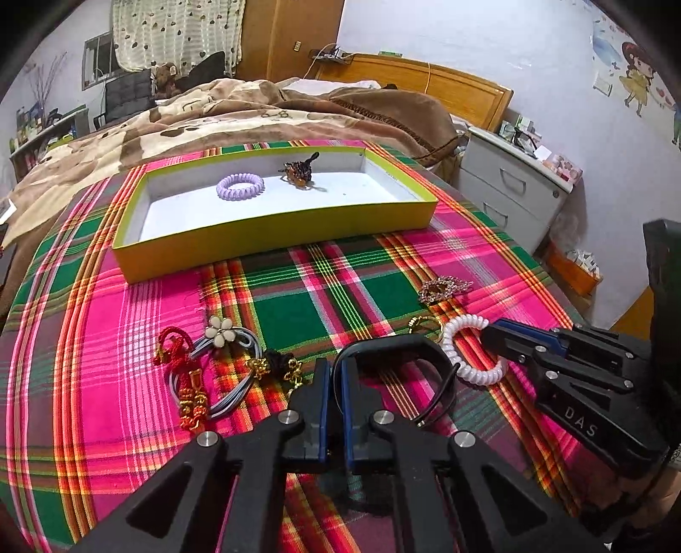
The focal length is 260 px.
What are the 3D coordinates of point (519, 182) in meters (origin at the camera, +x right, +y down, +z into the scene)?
(0.590, -0.373, 0.633)

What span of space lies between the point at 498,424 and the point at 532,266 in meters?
0.22

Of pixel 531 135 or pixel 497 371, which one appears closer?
pixel 497 371

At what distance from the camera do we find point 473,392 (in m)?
0.14

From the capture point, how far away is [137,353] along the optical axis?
11.9 centimetres

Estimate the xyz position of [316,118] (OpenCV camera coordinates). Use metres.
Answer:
(-0.075, -0.655, 0.789)

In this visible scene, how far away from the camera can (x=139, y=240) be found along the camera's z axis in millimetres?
179

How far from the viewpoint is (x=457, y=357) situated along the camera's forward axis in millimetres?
147

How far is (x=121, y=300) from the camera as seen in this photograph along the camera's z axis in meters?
0.14

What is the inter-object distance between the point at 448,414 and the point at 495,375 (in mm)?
44

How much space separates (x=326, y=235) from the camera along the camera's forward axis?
0.667ft

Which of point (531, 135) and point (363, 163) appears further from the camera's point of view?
point (531, 135)

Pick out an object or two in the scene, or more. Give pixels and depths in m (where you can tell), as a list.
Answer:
- flower charm (212, 365): 0.126 m
- beaded clip (299, 172): 0.257 m
- black bracelet (395, 345)
- brown blanket (255, 111): 0.764 m
- yellow tray (272, 232): 0.178 m
- purple coil hair tie (240, 186)

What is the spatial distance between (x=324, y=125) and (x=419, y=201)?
664mm

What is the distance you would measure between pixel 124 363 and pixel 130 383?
1.5 centimetres

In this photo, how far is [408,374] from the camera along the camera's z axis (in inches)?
5.58

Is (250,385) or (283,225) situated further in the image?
(283,225)

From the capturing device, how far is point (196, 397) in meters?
0.11
